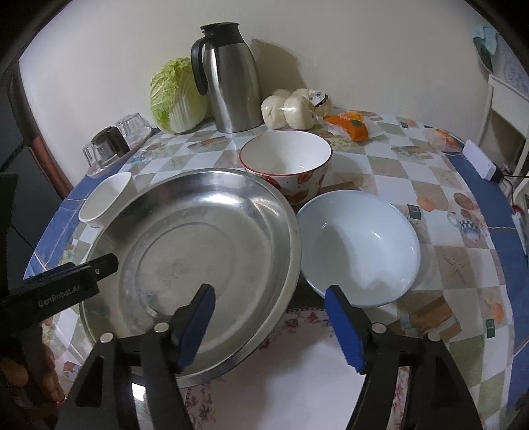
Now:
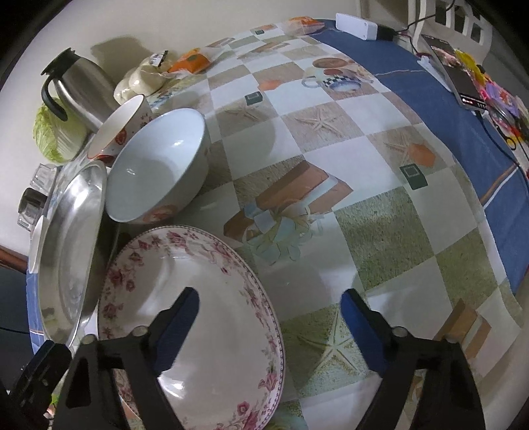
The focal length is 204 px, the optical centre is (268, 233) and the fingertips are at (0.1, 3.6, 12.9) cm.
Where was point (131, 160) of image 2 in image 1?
[317, 215]
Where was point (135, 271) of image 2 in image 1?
[279, 334]
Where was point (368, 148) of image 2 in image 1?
[475, 298]
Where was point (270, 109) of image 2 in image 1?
[426, 234]
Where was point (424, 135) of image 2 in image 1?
[503, 296]
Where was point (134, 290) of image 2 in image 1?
[264, 350]
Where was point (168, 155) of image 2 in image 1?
[352, 238]
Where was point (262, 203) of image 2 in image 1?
[413, 321]
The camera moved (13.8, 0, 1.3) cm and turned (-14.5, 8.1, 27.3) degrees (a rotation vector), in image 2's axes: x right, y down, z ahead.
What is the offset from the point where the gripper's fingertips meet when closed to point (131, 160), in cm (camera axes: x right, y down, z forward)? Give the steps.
Match in image 1: (317, 215)
Lens distortion: too large to triangulate
Depth by eye ≈ 16.7 cm
Right of the camera ≈ -14.2 cm
Down from the camera ≈ -7.5 cm
From the fingertips = (right, down, depth) − fingertips = (-14.2, -7.5, 16.7) − (0.1, 3.6, 12.9) = (-14.3, -11.1, 3.8) cm
Would the fingertips close on that exact spot? no
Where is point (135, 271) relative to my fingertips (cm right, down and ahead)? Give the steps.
Match in image 1: (279, 334)
Lens distortion: too large to triangulate
Depth by eye ≈ 15.7 cm
Right of the camera ≈ -12.3 cm
Down from the camera ≈ 3.5 cm
From the fingertips = (right, down, depth) − fingertips = (-12.3, 3.5, 15.7) − (0.1, 3.6, 12.9) = (-12.4, -0.1, 2.8) cm
Would the fingertips close on that exact spot? no
